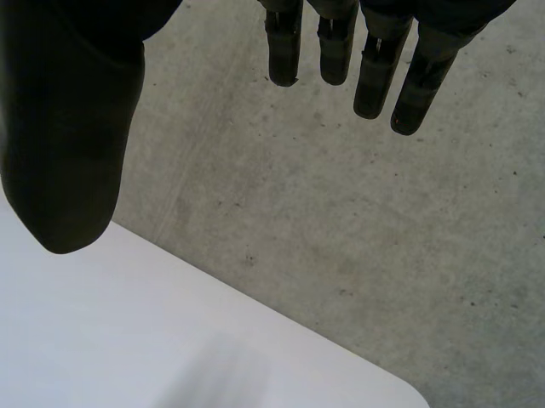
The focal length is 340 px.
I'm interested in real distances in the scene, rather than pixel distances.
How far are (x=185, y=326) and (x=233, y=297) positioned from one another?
18.0cm

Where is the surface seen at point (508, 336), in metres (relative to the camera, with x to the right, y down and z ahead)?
(0.465, 0.263, 0.646)

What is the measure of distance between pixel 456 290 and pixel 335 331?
0.254m

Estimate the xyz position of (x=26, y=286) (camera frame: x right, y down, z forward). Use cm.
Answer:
(-32.8, 11.5, 44.9)

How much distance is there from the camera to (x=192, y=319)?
0.544m

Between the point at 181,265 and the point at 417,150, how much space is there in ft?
1.732

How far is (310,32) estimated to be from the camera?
2.113 feet

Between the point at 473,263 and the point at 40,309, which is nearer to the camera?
the point at 40,309

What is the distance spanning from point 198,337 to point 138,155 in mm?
419

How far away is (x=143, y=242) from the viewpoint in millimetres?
728

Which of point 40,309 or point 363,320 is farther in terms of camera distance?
point 363,320

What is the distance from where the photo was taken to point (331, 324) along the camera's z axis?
705 millimetres

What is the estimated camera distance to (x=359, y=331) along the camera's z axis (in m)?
0.697

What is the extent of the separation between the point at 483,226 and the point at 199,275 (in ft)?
1.862

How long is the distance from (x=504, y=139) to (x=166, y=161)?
2.172ft

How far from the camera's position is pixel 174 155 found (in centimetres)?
71.6

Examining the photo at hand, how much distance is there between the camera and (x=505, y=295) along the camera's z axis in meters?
0.638

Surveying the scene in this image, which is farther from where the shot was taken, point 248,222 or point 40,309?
point 248,222

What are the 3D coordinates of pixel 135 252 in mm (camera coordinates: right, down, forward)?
(-269, 102, 673)

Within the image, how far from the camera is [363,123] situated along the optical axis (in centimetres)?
64.8

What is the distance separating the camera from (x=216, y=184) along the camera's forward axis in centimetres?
71.0
